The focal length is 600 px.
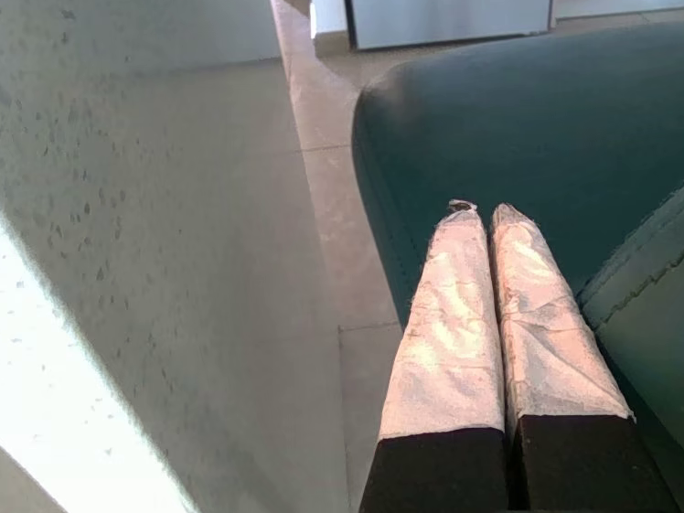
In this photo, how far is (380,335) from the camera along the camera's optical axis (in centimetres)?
103.2

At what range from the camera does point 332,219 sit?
129.4 centimetres

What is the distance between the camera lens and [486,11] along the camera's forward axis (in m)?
1.829

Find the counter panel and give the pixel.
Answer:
(75, 242)

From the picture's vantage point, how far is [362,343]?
102.4 cm

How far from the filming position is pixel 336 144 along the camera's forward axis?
1522mm

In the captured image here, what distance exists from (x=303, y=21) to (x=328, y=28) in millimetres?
123

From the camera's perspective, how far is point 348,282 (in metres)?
1.142

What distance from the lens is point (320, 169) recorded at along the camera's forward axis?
143.8 centimetres

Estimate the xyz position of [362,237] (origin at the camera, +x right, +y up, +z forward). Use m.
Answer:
(0.048, 0.039, 1.235)

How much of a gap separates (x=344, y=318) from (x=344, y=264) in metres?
0.142

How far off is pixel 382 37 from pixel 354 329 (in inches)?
45.57

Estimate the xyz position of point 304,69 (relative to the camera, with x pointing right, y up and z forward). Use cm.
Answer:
(-10.5, 57.2, 186.5)

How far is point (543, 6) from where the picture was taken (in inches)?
72.14
